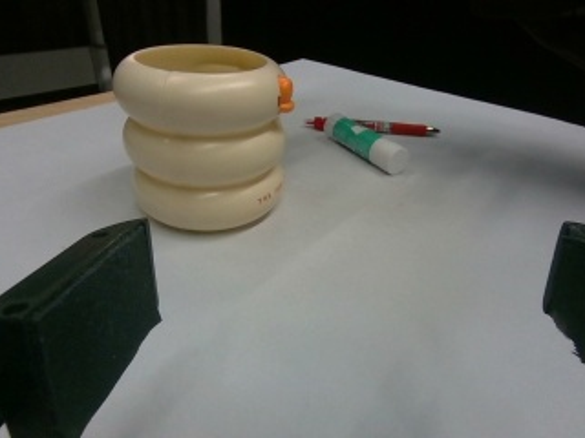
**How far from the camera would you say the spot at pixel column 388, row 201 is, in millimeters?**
312

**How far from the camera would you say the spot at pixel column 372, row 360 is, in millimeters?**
186

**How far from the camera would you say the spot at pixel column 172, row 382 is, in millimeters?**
172

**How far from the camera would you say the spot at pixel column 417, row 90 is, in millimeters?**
595

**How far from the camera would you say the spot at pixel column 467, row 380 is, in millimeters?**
179

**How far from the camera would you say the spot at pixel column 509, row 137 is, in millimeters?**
451

